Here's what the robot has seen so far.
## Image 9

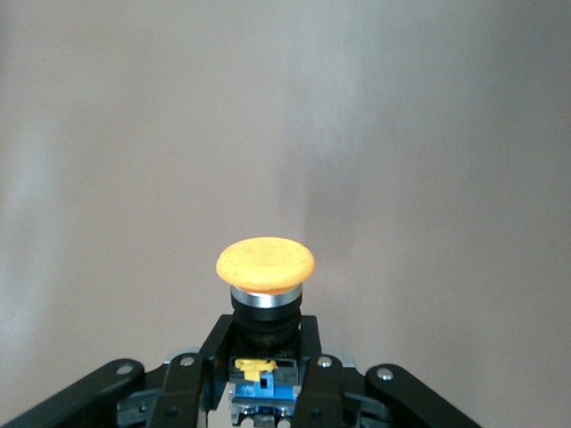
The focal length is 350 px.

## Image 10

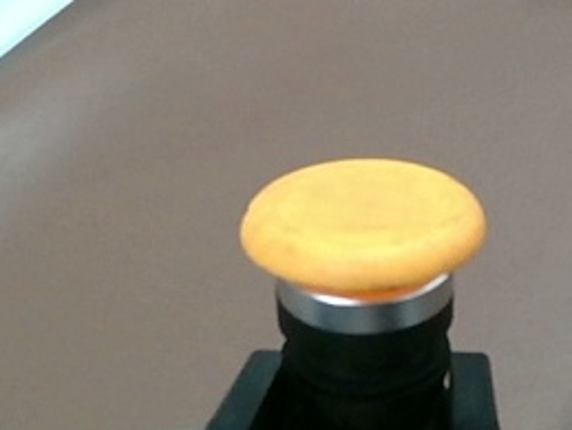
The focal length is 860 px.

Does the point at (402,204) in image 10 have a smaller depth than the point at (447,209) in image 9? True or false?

true

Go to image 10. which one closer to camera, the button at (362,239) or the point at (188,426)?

button at (362,239)

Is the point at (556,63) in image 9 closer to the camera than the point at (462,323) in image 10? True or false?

true

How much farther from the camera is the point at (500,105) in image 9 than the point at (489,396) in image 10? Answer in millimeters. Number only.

105

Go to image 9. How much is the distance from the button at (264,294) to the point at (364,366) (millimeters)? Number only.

179

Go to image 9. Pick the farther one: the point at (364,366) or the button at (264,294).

point at (364,366)

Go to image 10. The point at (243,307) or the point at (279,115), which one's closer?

point at (243,307)

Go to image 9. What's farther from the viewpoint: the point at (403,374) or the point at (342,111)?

point at (342,111)

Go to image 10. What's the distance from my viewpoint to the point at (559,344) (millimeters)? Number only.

321

